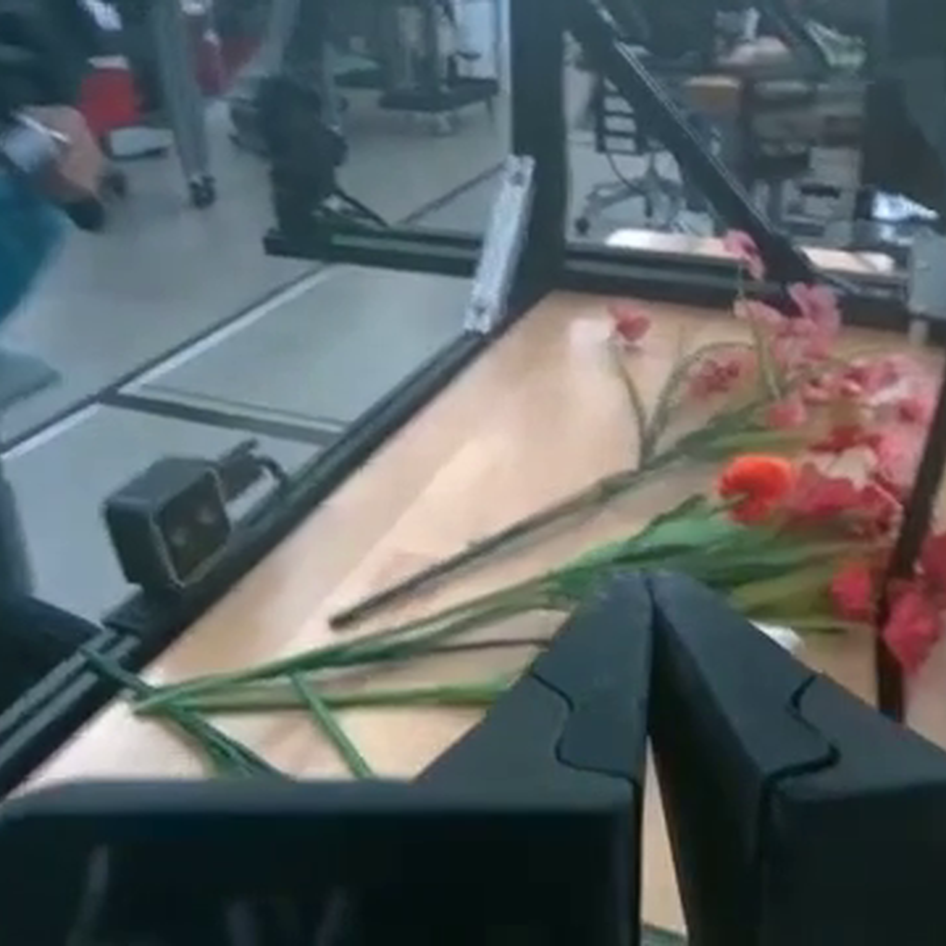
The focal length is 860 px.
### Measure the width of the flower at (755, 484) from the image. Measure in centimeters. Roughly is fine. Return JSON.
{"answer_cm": 3}

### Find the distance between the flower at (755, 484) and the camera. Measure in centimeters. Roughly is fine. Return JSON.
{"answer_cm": 42}

